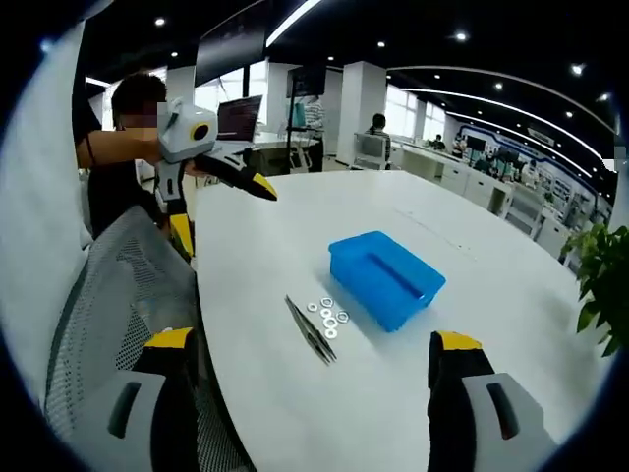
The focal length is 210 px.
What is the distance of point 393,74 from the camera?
3.56 metres

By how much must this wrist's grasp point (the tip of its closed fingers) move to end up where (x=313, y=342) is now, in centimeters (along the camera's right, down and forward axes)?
(-0.7, 6.7, 11.3)

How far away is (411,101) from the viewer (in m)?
4.59

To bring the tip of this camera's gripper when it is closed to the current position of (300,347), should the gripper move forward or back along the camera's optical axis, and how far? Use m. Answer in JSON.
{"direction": "forward", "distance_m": 0.105}

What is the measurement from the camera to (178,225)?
0.22m

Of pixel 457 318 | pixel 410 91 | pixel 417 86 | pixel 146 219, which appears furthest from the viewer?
pixel 410 91

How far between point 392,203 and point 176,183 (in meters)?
0.64

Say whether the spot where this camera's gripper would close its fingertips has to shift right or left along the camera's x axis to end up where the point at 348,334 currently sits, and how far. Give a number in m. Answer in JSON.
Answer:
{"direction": "right", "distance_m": 0.039}

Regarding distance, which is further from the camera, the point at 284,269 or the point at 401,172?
the point at 401,172

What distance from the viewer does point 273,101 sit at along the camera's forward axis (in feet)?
11.98

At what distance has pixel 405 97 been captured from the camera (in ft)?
14.67

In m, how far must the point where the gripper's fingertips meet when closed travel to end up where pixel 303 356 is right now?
0.12

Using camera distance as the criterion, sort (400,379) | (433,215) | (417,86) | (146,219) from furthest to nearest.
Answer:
(417,86)
(433,215)
(146,219)
(400,379)

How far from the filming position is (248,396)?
0.17m

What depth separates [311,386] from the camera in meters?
0.19

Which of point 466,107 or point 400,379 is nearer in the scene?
point 400,379

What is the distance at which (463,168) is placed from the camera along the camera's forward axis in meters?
2.11

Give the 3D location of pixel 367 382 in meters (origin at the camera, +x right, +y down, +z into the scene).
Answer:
(0.059, 0.162, 0.192)

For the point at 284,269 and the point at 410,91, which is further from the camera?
the point at 410,91

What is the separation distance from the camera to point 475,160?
3.82m

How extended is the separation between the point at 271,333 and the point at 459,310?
1.008 ft

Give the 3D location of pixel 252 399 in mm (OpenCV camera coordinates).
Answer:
(-67, 169, 165)

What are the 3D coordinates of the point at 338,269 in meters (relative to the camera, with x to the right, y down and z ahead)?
(0.037, 0.047, 0.327)

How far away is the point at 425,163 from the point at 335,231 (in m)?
3.45

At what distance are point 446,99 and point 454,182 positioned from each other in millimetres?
4506

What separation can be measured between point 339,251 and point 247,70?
1.01 m

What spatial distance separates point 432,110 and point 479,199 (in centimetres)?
513.4
